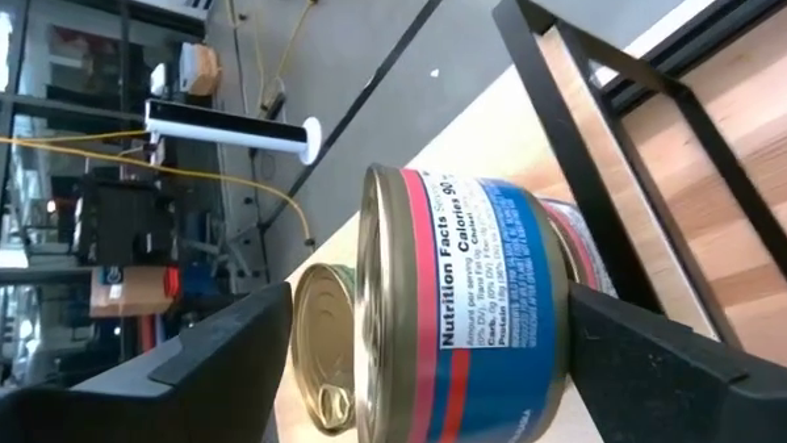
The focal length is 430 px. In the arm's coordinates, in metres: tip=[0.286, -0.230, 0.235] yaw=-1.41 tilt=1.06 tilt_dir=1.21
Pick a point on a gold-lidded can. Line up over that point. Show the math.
Gold-lidded can: at (321, 330)
Spot straight below the gripper: (764, 277)
Offset right in the picture ≈ -0.124 m
Offset up in the picture ≈ -0.028 m
Picture right, in the arm's axes = (cos(yaw), sin(yaw)) = (cos(-1.41), sin(-1.41)) = (0.160, -0.987)
Picture up, in the arm's axes = (-sin(yaw), cos(yaw)) = (0.987, 0.160)
Move = offset right × picture right + offset up × picture up = -0.124 × (0.160, -0.987) + (-0.028) × (0.987, 0.160) = (-0.047, 0.118) m
Target = tip + move = (0.286, -0.230) + (-0.047, 0.118) = (0.239, -0.112) m
Length of the move = √((-0.047)² + 0.118²) = 0.127 m
Lined up before moving (within 0.02 m)? 0.127 ≥ 0.02, so no
